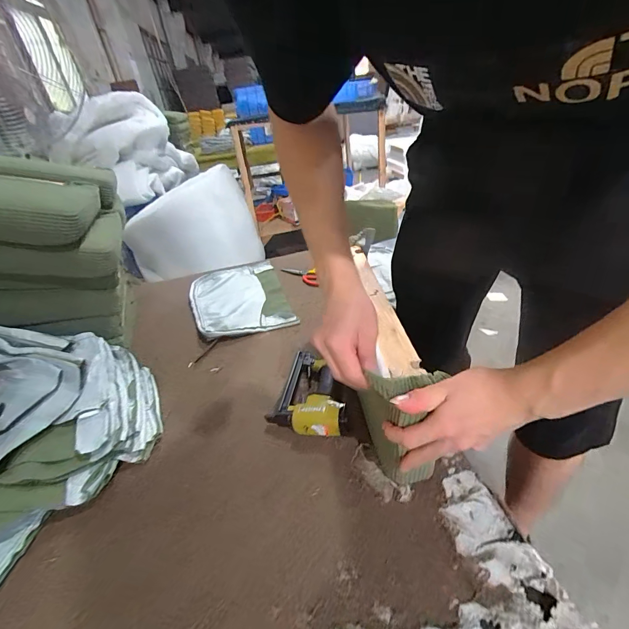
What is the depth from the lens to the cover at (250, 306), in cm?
96.4
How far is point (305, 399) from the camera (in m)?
0.586
